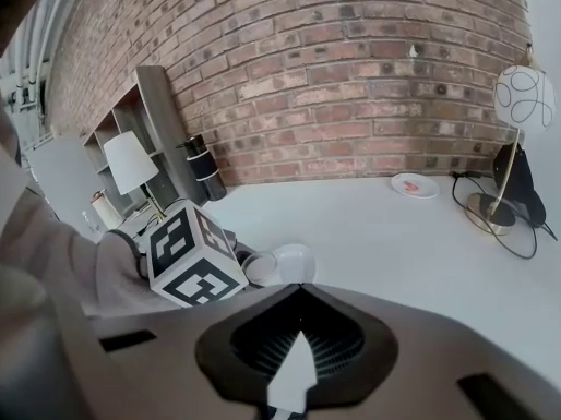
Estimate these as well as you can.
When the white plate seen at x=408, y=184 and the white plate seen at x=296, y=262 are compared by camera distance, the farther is the white plate seen at x=408, y=184.
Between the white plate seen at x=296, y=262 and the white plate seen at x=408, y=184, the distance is 16.4 inches.
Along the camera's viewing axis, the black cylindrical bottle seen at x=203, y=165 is 20.7 inches out.
